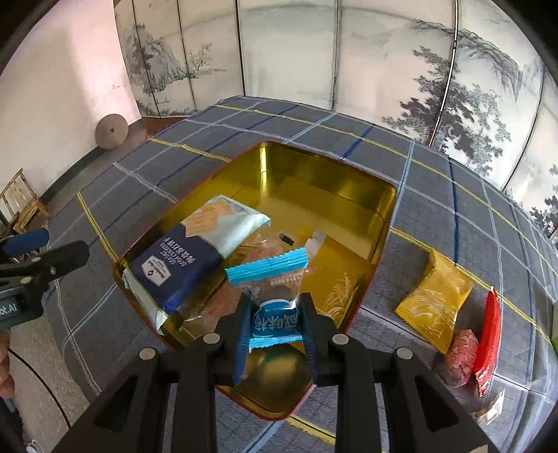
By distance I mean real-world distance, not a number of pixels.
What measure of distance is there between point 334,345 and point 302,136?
38.1cm

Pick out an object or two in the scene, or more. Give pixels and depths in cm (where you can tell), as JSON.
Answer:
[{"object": "yellow packet", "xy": [435, 296], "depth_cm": 15.4}, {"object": "light blue snack packet", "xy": [270, 275], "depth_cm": 11.1}, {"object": "folding screen", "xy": [289, 52]}, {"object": "red packet", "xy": [488, 334]}, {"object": "navy sea salt cracker pack", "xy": [181, 268], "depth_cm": 13.9}, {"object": "pink-red wrapped snack", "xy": [460, 352]}]

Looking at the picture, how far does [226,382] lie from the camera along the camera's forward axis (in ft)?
0.206

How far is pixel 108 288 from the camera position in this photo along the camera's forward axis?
0.597 feet

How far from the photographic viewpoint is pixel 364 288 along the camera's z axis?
14.1cm

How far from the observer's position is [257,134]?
375mm

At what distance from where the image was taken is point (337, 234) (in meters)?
0.221

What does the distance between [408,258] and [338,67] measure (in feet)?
3.081

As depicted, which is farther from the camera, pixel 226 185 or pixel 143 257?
pixel 226 185

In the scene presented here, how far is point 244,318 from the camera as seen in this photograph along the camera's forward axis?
0.091 m

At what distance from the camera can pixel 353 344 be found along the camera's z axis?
0.237 ft

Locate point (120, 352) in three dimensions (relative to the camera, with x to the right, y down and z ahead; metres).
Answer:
(-0.144, 0.104, 0.141)

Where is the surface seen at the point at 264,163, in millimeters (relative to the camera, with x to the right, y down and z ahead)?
(-14, -104, 272)

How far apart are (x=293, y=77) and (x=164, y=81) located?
1.080 metres

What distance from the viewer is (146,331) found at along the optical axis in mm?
158

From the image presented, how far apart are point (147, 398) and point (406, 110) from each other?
40.98 inches

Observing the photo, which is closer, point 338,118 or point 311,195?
point 311,195

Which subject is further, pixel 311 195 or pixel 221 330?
pixel 311 195
